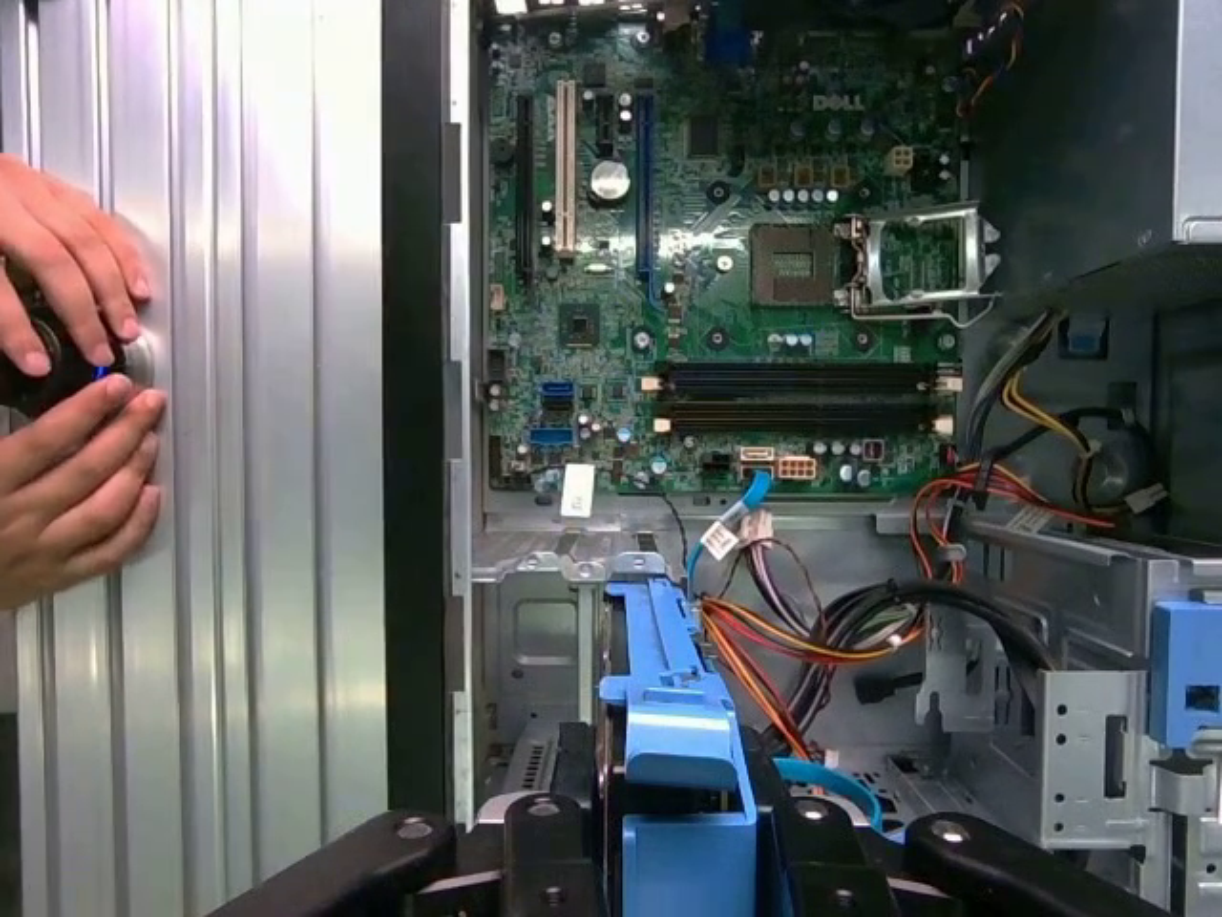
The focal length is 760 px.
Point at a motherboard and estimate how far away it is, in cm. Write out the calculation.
Pixel: (690, 333)
Edges: (719, 489), (728, 42)
Size in the image = sqrt((728 - 719)**2 + (489 - 42)**2) = 447 px
Actual size ~ 22.7 cm
Distance = focal length * actual size / size in the image = 760 * 22.7 / 447 = 38.6 cm
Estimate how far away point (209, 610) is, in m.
0.417
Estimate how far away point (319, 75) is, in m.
0.407
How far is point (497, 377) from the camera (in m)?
0.383
